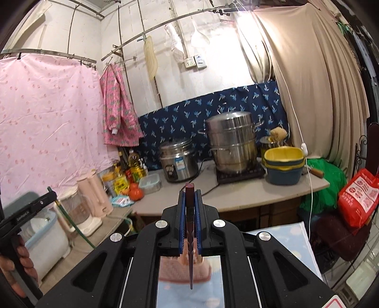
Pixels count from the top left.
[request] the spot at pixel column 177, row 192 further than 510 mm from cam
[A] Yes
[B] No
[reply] A
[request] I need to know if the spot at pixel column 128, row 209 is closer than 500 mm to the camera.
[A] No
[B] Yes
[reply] A
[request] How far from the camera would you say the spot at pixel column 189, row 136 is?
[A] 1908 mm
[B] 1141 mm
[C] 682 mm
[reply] B
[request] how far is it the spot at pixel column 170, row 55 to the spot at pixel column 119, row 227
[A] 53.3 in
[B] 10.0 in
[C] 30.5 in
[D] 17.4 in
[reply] A
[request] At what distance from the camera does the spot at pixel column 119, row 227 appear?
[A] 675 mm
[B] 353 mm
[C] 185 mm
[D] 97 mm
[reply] A
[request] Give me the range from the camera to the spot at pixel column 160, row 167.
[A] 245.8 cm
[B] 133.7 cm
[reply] B
